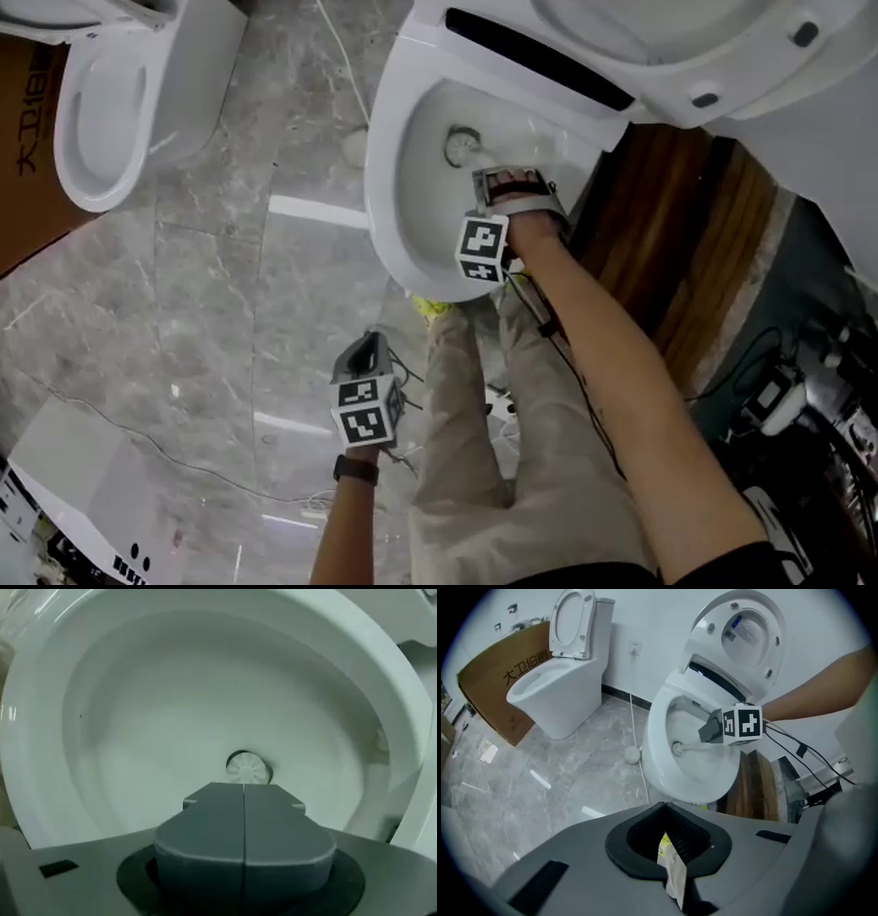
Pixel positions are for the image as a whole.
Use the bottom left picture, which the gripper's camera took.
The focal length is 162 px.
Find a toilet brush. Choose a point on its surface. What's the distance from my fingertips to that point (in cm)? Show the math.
Where the fingertips would meet: pixel (231, 817), depth ≈ 10.7 cm
Toilet brush: pixel (244, 768), depth ≈ 32.1 cm
Forward = object depth - fingertip depth = 32.1 - 10.7 = 21.4 cm
Right of the fingertips ≈ 1.4 cm
Down from the fingertips ≈ 0.0 cm
Total distance = sqrt(forward^2 + right^2 + down^2) = sqrt(21.4^2 + 1.4^2 + 0.0^2) = 21.4 cm
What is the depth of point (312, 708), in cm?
21.7
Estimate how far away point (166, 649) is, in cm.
15.0
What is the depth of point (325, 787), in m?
0.254
